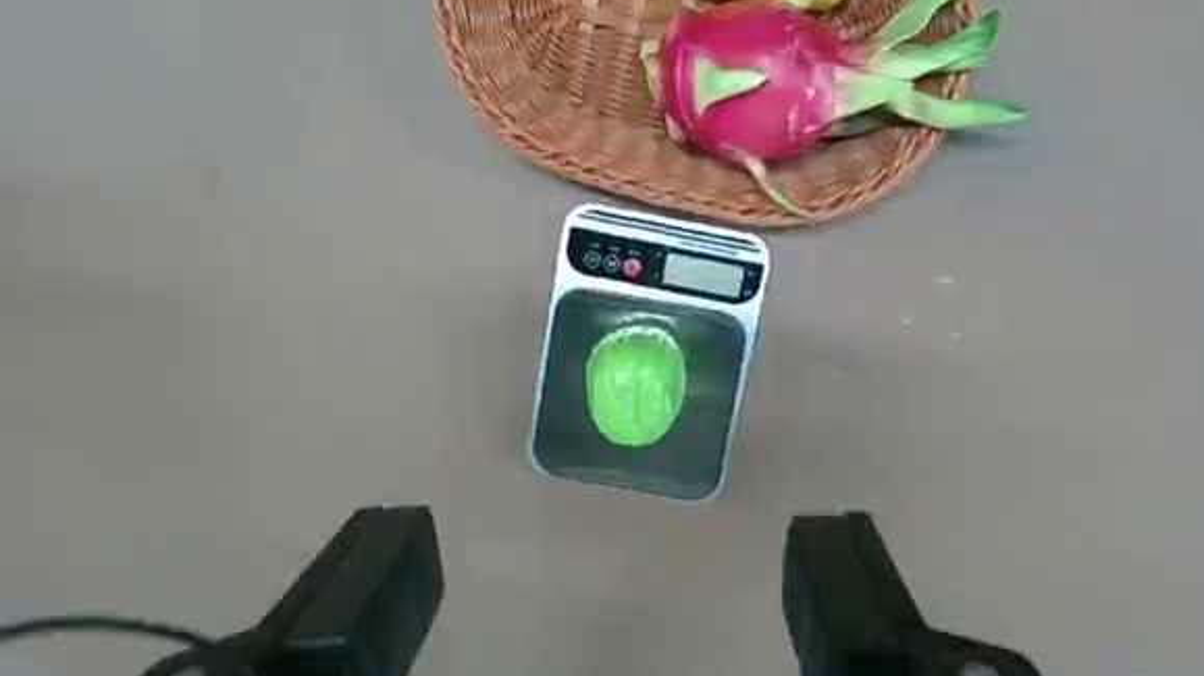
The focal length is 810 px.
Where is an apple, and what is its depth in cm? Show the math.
Pixel: (635, 385)
Edges: (636, 327), (636, 446)
Size in the image = 446 - 327 = 119 px
True size: about 7.9 cm
Distance = focal length * true size / size in the image = 810 * 7.9 / 119 = 53.8 cm
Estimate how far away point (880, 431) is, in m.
0.60
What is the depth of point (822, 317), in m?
0.59
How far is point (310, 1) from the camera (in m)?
0.57
